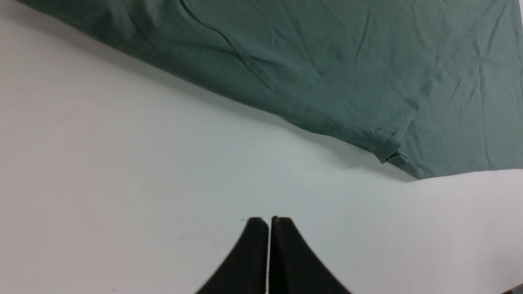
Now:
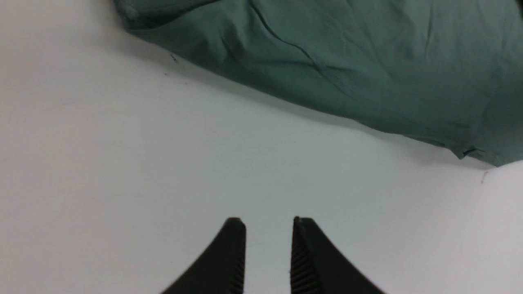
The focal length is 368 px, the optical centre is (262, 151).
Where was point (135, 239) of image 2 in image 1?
[82, 164]
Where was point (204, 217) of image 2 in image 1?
[157, 155]
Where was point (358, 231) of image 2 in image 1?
[306, 193]
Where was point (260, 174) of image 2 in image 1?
[217, 123]
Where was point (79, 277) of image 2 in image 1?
[19, 193]
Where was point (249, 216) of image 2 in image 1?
[202, 161]
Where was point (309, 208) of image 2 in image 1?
[261, 164]
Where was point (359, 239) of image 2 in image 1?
[306, 201]
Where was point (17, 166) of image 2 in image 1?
out of view
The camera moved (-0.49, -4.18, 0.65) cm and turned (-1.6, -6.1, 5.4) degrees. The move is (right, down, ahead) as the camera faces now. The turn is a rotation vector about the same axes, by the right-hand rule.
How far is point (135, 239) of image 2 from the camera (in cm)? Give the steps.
Match in image 1: (82, 164)
Lens distortion: small
Corrected for the turn = (82, 164) rotated by (1.6, 6.1, -5.4) degrees = (130, 168)
Parallax in y = 168 - 239 = -71 px
Pixels from centre = 168 - 151 = 17 px
Depth = (focal length * move down - pixels from centre * move ahead) / parallax = (368 * (-4.18) - 17 * 0.65) / (-71) = (-1538.24 - 11.05) / (-71) = -1549.29 / (-71) = 21.8 cm
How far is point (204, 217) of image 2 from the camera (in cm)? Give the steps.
Match in image 1: (157, 155)
Lens distortion: small
Corrected for the turn = (157, 155) rotated by (1.6, 6.1, -5.4) degrees = (199, 153)
Parallax in y = 153 - 217 = -64 px
Pixels from centre = 153 - 151 = 2 px
Depth = (focal length * move down - pixels from centre * move ahead) / parallax = (368 * (-4.18) - 2 * 0.65) / (-64) = (-1538.24 - 1.3) / (-64) = -1539.54 / (-64) = 24.1 cm
